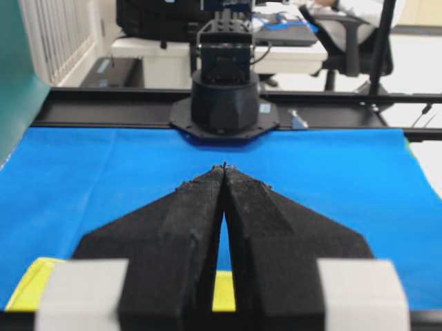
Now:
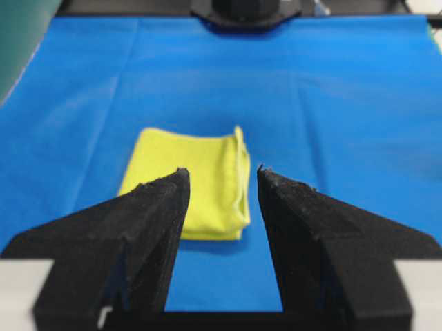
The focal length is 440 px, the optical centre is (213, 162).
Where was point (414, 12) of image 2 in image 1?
[390, 125]
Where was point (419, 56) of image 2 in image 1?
[399, 169]
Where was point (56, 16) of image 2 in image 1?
[31, 127]
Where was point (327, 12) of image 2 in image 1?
[305, 125]
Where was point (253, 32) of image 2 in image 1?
[231, 144]
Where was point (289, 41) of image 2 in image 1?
[268, 153]
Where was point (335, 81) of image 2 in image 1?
[317, 194]
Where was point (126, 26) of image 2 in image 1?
[103, 137]
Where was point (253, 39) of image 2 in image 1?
[232, 151]
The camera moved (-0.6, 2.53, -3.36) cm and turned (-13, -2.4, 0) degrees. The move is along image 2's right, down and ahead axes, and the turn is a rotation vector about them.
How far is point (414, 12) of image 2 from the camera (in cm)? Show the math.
Same point in image 1: (390, 125)
Lens distortion: small
Without the rotation = (390, 125) rotated by (13, 2.4, 0) degrees = (421, 19)
Shift in x = 421 − 414 = 7 px, too small to triangulate
Estimated depth ≈ 79.3 cm
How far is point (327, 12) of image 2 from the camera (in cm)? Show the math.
Same point in image 1: (305, 125)
Lens distortion: small
Without the rotation = (305, 125) rotated by (13, 2.4, 0) degrees = (329, 20)
Shift in y = 20 − 12 = 8 px, too small to triangulate
Estimated depth ≈ 77.9 cm
